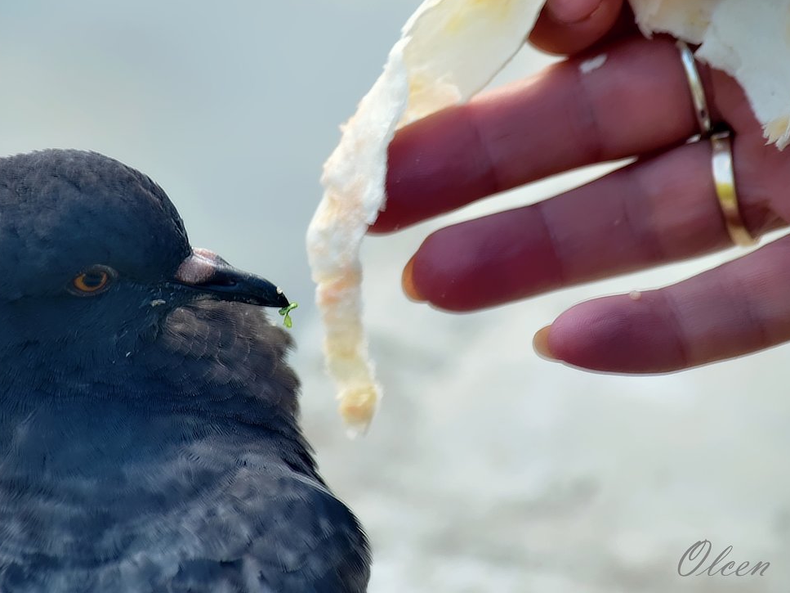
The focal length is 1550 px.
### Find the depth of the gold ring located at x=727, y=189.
About 27.0 cm.

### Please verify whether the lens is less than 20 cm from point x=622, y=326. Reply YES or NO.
NO.

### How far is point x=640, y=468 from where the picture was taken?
About 39.3 cm.

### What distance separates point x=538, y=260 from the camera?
About 27.4 cm.

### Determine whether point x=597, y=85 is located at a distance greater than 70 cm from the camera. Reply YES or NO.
NO.

